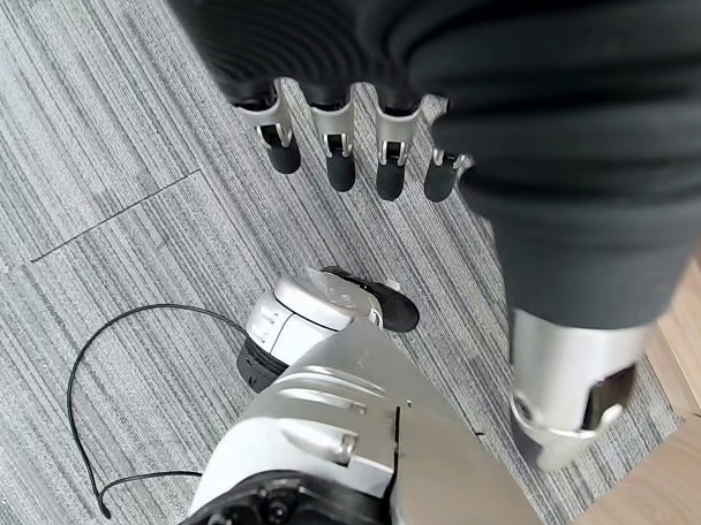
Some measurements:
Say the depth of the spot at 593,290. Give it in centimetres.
About 5.9 centimetres.
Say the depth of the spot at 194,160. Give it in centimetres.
About 59.8 centimetres.
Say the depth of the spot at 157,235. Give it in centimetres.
About 59.4 centimetres.
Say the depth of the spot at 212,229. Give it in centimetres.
About 59.8 centimetres.
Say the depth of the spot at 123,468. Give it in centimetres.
About 58.2 centimetres.
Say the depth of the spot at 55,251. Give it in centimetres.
About 58.5 centimetres.
